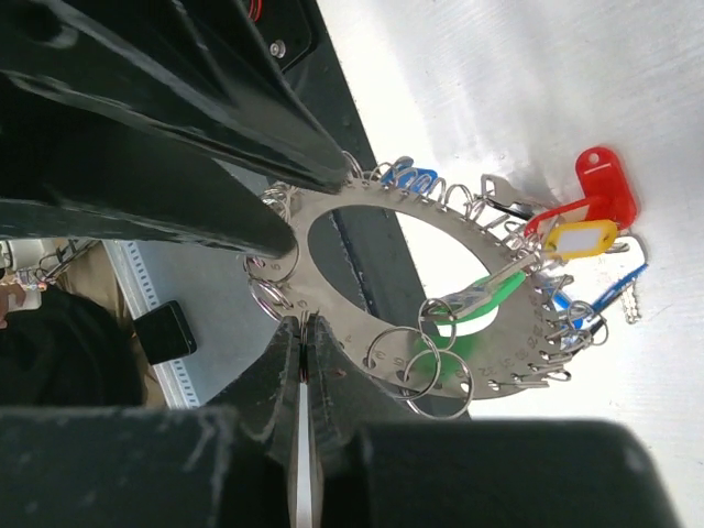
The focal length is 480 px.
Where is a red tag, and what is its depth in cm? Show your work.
Pixel: (601, 175)
Edge pixels: (596, 146), (614, 221)
Size in the image = √((614 − 596)² + (221 − 146)²) = 77 px
Real size ≈ 4.3 cm
Depth = focal length × real size / size in the image = 480 × 4.3 / 77 = 26.8 cm
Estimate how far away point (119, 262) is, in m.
0.780
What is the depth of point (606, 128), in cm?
25.9
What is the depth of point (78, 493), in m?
0.030
